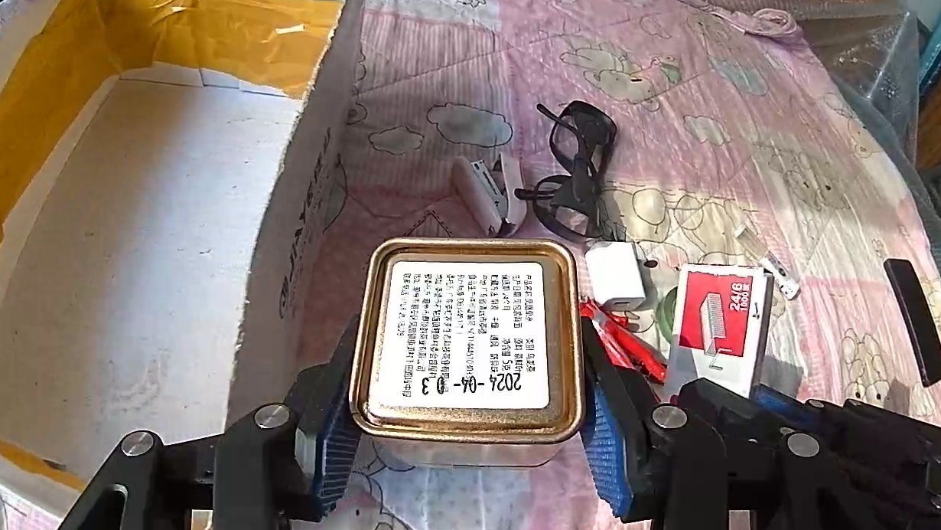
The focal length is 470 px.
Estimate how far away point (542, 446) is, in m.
0.084
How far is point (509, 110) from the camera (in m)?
0.390
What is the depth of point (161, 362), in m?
0.209
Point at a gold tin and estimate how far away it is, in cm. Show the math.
Location: (468, 364)
Edges: (355, 351), (580, 354)
Span in the image = √((580 - 355)² + (354 - 351)²) = 225 px
True span ≈ 4.6 cm
Distance = focal length × true span / span in the image = 470 × 4.6 / 225 = 9.6 cm
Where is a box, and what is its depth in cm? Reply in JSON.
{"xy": [740, 292], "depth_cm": 14.5}
